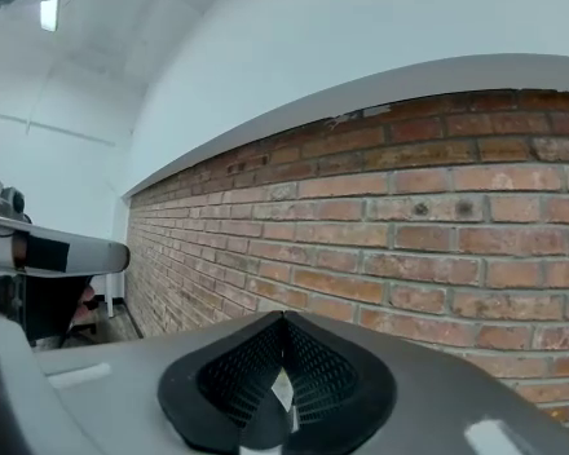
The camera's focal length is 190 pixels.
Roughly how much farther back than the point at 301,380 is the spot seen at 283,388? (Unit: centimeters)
Around 33.2 cm
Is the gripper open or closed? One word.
Closed
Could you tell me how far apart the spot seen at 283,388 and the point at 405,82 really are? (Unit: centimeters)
Around 72.5 cm
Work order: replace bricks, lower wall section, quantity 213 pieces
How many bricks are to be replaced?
213 pieces
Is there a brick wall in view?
Yes, there is.
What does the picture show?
A black gripper with ridged fingers is held over a grey surface beside a red-brown brick wall with a white wall above it.
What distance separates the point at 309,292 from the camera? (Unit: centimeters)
Around 46.7 cm
